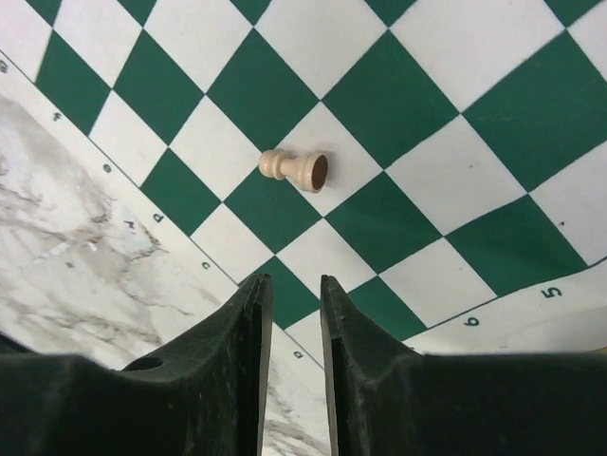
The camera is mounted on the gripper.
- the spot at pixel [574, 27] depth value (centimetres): 12
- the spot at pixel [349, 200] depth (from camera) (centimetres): 18
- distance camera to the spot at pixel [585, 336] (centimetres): 17
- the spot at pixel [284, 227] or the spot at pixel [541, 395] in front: spot at pixel [541, 395]
